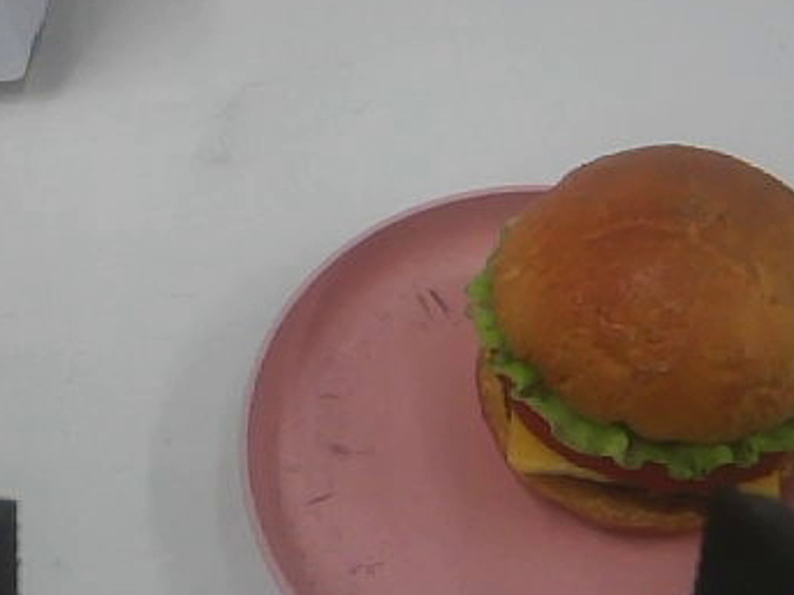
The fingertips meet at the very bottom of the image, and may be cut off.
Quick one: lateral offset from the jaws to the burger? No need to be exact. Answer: 89 mm to the right
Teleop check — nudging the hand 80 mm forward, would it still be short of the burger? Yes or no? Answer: Yes
